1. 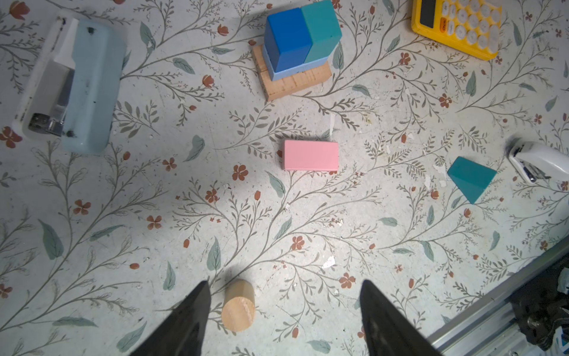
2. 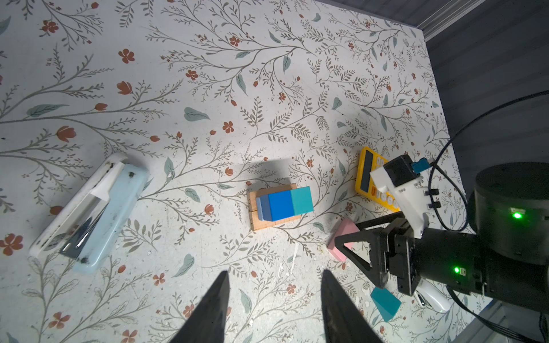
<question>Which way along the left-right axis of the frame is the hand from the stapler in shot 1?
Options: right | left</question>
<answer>right</answer>
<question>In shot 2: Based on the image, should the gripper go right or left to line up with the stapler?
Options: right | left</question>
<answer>left</answer>
